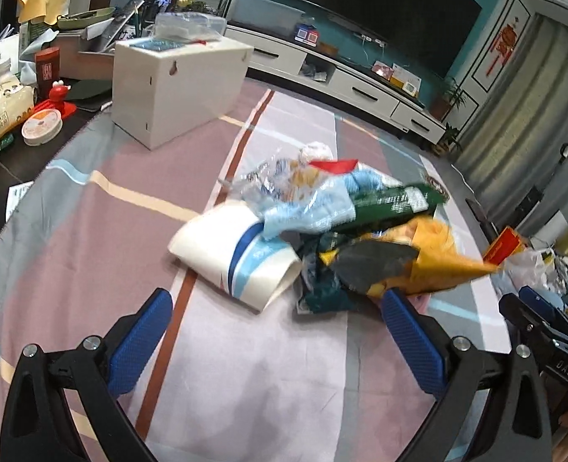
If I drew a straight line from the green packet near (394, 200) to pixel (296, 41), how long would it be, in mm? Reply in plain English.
Roughly 1789 millimeters in a straight line.

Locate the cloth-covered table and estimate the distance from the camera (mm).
(79, 216), 178 millimeters

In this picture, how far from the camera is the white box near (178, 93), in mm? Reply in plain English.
Depth: 241 millimeters.

